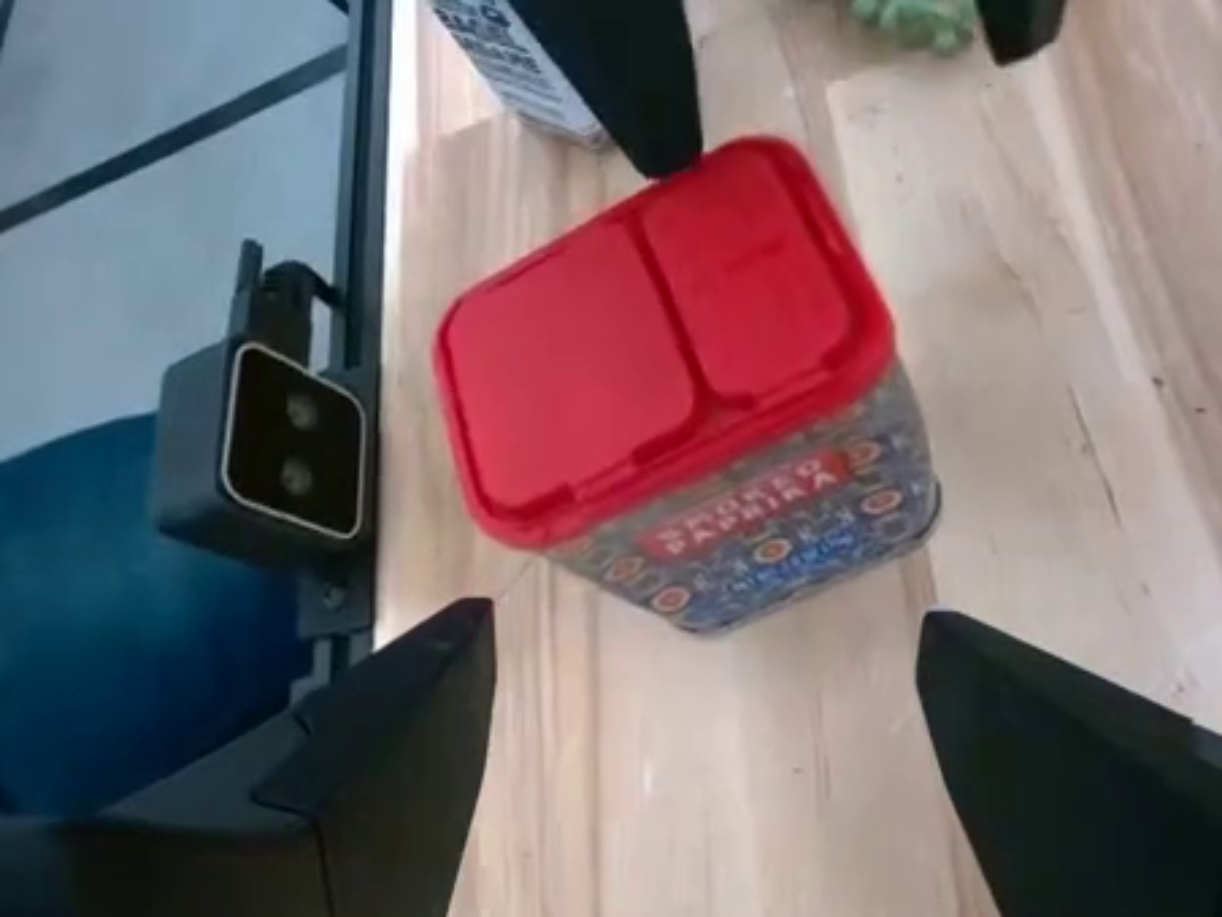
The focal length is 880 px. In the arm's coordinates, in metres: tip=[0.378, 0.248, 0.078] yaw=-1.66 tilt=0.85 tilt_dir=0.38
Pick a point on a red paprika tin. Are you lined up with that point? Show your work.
Red paprika tin: pixel (690, 442)
Spot straight below the gripper: (866, 718)
Gap right in the picture: about -0.001 m
Gap up in the picture: about 0.027 m
Picture right, in the arm's axes = (cos(yaw), sin(yaw)) = (cos(-1.66), sin(-1.66)) = (-0.089, -0.996)
Picture up, in the arm's axes = (-sin(yaw), cos(yaw)) = (0.996, -0.089)
Move = gap right * picture right + gap up * picture up = -0.001 * (-0.089, -0.996) + 0.027 * (0.996, -0.089) = (0.027, -0.001) m
Goal = tip + move = (0.378, 0.248) + (0.027, -0.001) = (0.405, 0.247) m
Length of the move = sqrt(0.027^2 + (-0.001)^2) = 0.027 m
Lined up (within 0.02 m)? 0.027 >= 0.02, so no
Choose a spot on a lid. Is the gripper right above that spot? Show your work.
Lid: pixel (685, 334)
Spot straight below the gripper: (866, 718)
Gap right in the picture: about -0.001 m
Gap up in the picture: about 0.042 m
Picture right, in the arm's axes = (cos(yaw), sin(yaw)) = (cos(-1.66), sin(-1.66)) = (-0.089, -0.996)
Picture up, in the arm's axes = (-sin(yaw), cos(yaw)) = (0.996, -0.089)
Move = gap right * picture right + gap up * picture up = -0.001 * (-0.089, -0.996) + 0.042 * (0.996, -0.089) = (0.042, -0.003) m
Goal = tip + move = (0.378, 0.248) + (0.042, -0.003) = (0.420, 0.245) m
Length of the move = sqrt(0.042^2 + (-0.003)^2) = 0.042 m
Lined up (within 0.02 m)? 0.042 >= 0.02, so no
